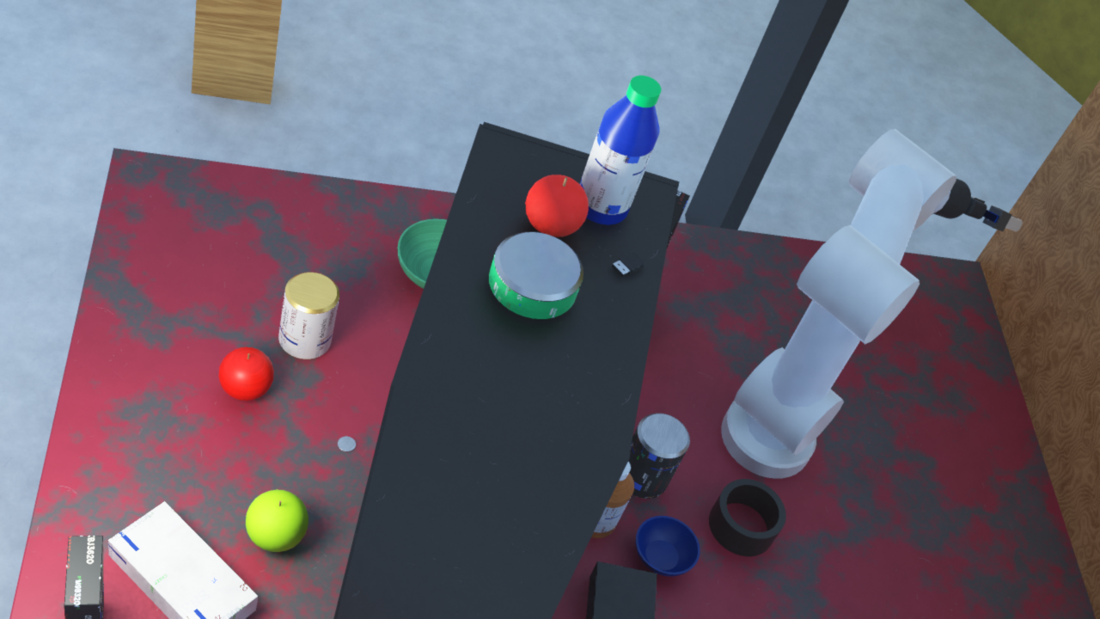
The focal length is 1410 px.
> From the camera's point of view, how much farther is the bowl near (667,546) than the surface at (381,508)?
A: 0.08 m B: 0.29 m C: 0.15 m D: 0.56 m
D
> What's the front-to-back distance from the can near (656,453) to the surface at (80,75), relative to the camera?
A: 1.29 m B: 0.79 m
A
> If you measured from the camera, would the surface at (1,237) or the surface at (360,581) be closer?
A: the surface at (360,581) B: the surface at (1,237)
A
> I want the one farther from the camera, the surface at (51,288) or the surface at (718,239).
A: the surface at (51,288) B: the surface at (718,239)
A
